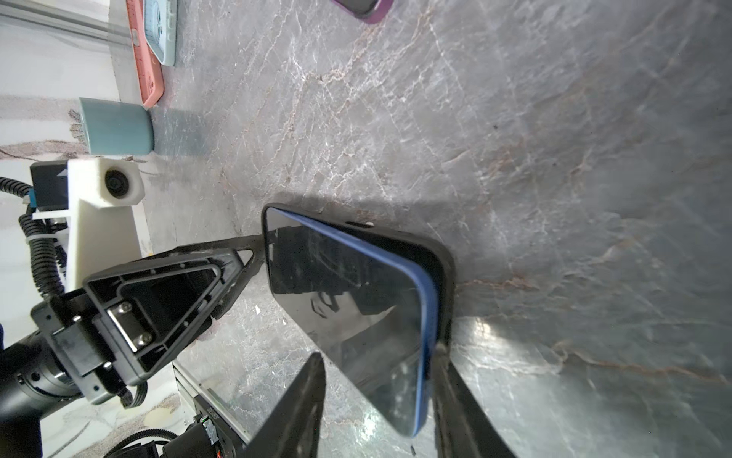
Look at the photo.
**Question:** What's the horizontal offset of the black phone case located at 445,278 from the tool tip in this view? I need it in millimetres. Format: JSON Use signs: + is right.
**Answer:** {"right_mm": 30}

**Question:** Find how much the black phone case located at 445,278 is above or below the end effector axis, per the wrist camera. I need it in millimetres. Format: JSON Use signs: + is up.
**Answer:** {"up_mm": 19}

